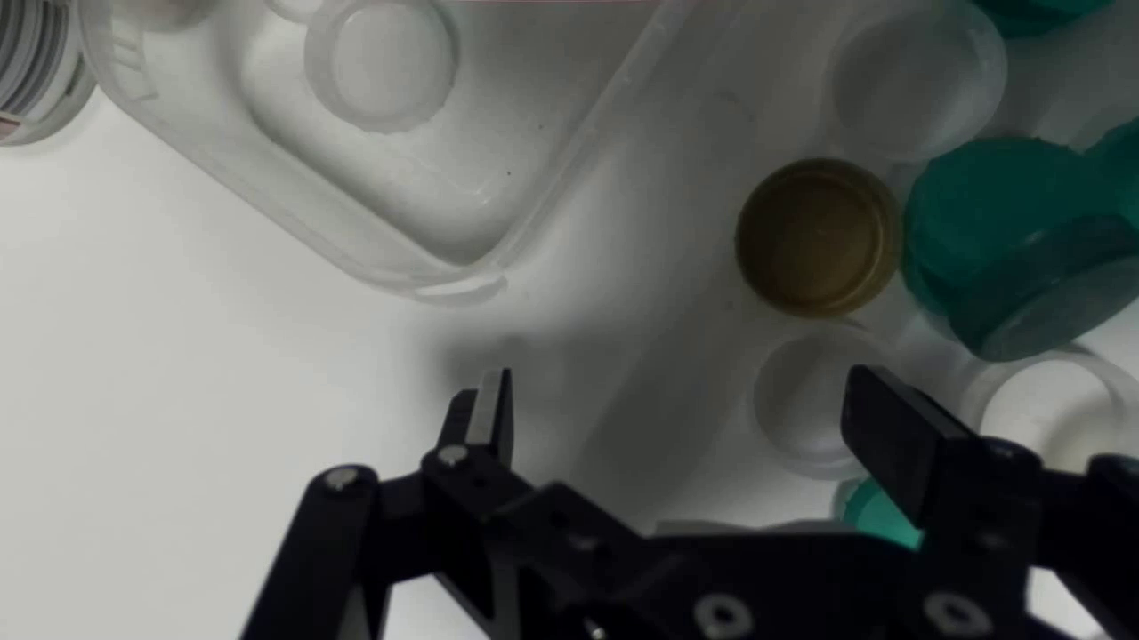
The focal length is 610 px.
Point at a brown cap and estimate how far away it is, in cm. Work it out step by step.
Pixel: (820, 219)
Opposite edges: (736, 238), (900, 238)
Span in pixels = 900 − 736 = 164 px
Real span ≈ 4.0 cm
Distance = focal length × real span ÷ span in pixels = 610 × 4.0 ÷ 164 = 14.9 cm
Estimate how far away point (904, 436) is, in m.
0.131
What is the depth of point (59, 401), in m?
0.203
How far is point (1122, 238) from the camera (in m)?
0.125
